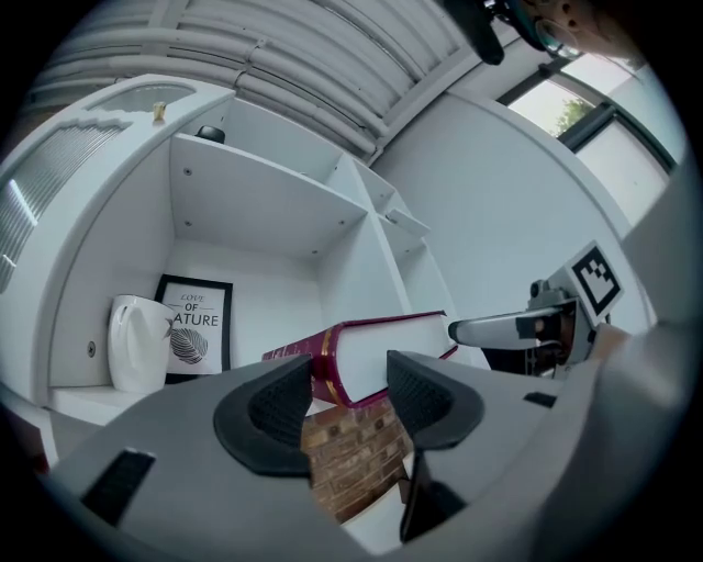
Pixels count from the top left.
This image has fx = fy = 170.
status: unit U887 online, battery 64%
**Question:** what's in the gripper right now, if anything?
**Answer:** a dark red book

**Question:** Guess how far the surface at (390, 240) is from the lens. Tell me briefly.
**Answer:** Roughly 0.481 m.

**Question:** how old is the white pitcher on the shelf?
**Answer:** Can't tell the pitcher's age from a photo.

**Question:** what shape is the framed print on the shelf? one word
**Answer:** Rectangular

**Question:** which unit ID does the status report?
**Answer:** U887

